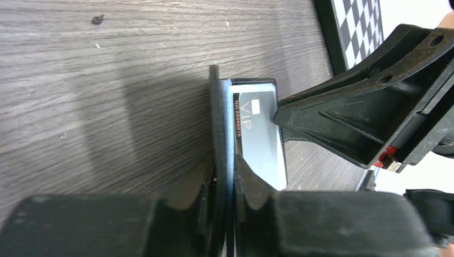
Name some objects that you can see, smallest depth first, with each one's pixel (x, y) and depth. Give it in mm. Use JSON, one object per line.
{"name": "white VIP card", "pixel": [259, 141], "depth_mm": 178}
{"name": "black white checkered board", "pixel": [359, 22], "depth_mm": 372}

